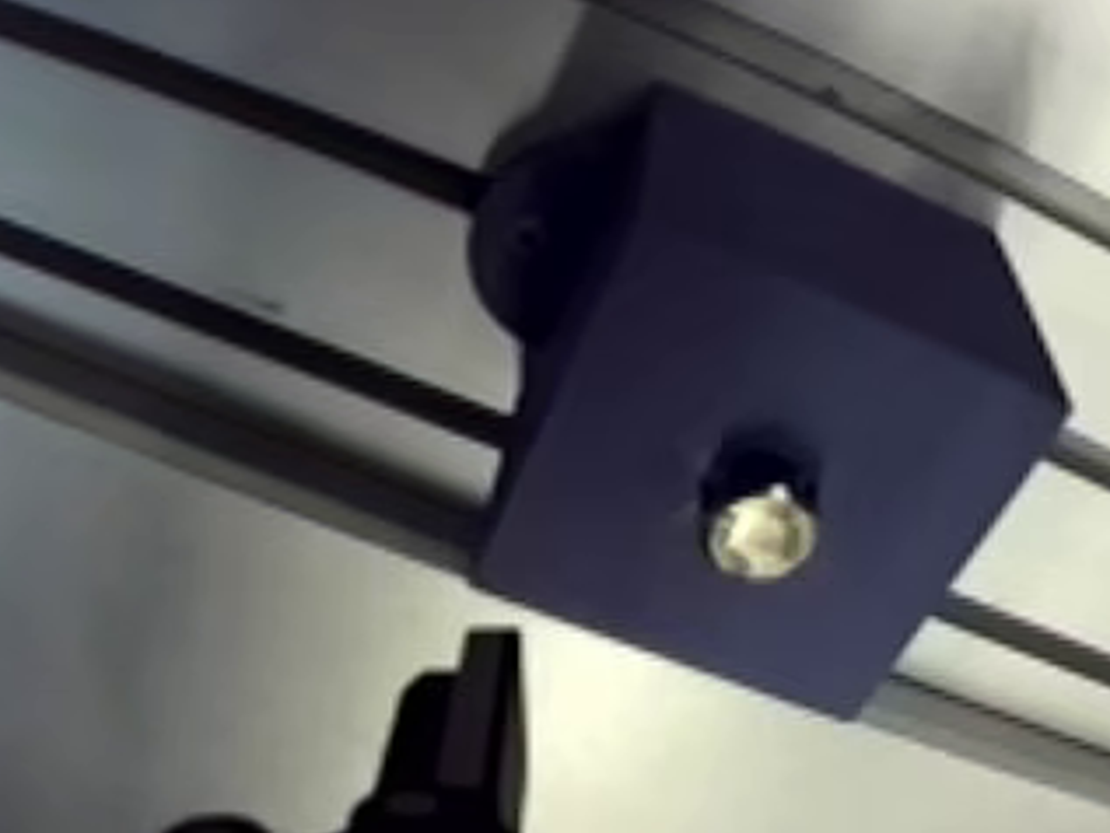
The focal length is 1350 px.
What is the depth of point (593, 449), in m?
0.21
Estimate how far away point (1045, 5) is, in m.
0.23
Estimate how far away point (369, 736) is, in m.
0.33
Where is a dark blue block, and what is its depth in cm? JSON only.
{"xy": [768, 316], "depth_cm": 19.6}
